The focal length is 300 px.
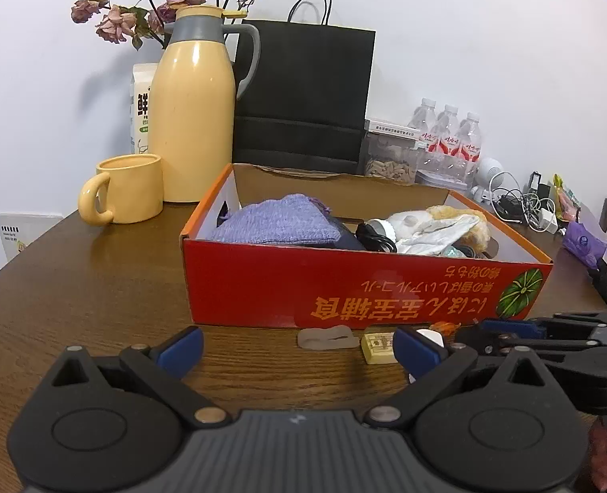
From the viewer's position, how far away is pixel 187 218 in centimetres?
37.8

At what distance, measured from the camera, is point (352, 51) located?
1.494 feet

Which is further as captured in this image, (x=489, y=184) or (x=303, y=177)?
(x=489, y=184)

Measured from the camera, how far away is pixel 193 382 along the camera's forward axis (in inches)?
6.32

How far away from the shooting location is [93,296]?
21.2 cm

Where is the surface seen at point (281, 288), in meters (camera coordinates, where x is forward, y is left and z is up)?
(0.192, 0.014, -0.027)

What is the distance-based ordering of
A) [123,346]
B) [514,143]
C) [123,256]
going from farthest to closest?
[514,143]
[123,256]
[123,346]

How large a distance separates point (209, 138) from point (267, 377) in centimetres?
35.2

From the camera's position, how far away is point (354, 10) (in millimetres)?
503

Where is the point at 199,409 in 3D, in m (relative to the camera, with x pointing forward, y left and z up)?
(0.059, 0.024, -0.038)

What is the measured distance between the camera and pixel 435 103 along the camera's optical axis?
570 mm

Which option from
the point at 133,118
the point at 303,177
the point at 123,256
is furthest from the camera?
the point at 133,118

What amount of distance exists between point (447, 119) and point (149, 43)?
28.70 inches

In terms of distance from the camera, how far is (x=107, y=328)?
0.605ft

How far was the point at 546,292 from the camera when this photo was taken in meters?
0.31

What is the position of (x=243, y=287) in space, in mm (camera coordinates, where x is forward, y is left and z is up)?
(190, 39, -27)

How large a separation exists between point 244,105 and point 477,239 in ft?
1.49

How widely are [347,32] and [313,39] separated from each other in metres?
0.07

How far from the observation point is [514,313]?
0.24 m

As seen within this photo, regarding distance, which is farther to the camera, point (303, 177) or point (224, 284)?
point (303, 177)

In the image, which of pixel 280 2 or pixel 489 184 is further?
pixel 489 184

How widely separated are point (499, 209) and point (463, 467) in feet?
2.60

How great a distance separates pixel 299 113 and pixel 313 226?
37.2cm
